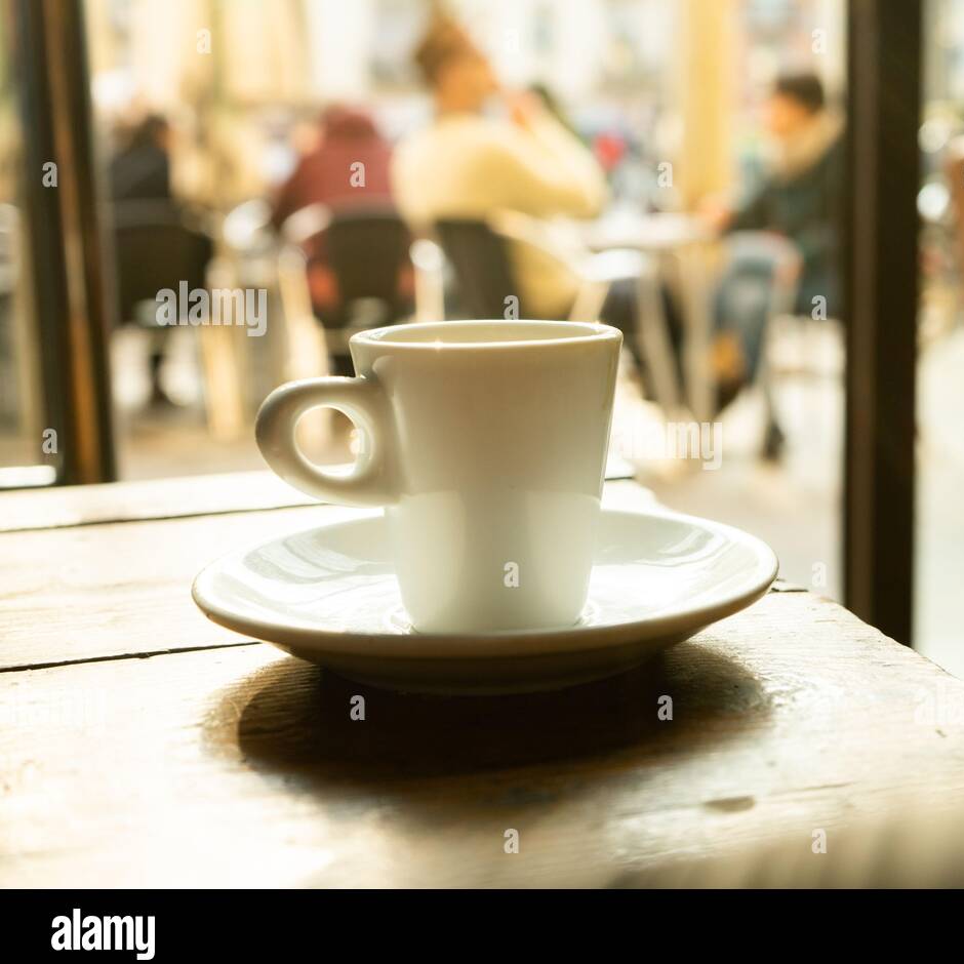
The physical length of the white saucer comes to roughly 0.121m.
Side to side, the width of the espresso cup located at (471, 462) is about 0.065m.
